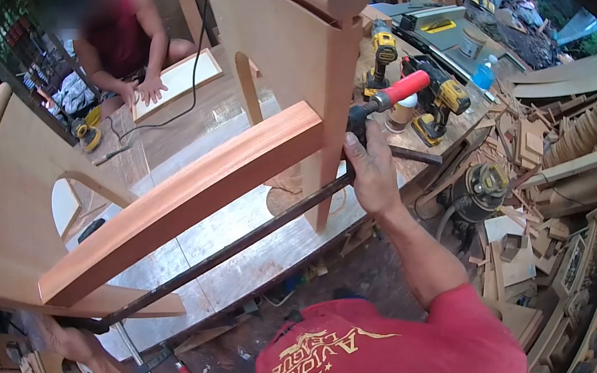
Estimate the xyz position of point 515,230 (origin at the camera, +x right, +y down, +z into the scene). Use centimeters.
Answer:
(149.0, 28.9, 124.5)

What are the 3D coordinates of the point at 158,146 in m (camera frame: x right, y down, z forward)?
(-0.466, -0.135, 0.747)

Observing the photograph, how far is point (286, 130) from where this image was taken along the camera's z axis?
8.99 inches

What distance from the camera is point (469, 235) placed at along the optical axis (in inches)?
54.03

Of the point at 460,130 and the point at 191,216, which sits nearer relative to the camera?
the point at 191,216

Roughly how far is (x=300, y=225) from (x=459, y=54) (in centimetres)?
107.7

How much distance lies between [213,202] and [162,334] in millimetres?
543

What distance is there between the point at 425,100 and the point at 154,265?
978 millimetres

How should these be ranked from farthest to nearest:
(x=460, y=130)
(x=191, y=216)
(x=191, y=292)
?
(x=460, y=130) → (x=191, y=292) → (x=191, y=216)

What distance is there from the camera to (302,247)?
60.4cm

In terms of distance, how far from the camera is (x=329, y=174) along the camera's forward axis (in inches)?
14.23

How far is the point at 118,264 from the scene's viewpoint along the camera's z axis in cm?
21.5

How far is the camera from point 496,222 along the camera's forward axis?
1.34 meters

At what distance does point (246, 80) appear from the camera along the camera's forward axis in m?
0.49

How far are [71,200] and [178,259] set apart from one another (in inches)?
21.65

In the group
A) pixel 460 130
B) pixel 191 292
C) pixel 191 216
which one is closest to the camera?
pixel 191 216

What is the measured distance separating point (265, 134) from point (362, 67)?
2.729 feet

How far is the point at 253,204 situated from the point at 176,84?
25.51 inches

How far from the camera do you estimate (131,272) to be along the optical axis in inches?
23.20

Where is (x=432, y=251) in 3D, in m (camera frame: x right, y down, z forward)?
(0.186, 0.090, 0.309)

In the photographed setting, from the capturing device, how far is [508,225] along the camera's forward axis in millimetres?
1297
